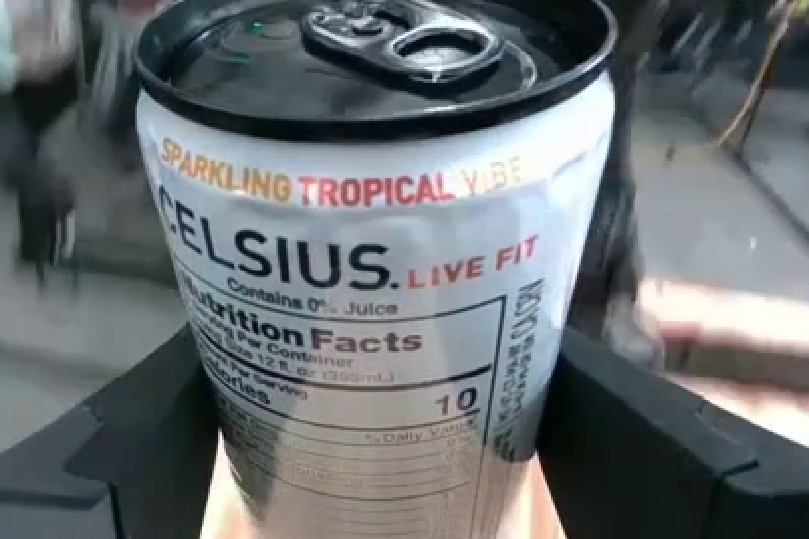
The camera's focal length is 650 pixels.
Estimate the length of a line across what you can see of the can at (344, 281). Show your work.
Physical size ~ 4.6 cm
Opposite edges: (179, 281), (574, 281)
Size in the image = 574 - 179 = 395 px
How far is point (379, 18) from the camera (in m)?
0.079
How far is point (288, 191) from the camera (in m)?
0.061
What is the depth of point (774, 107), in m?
4.313
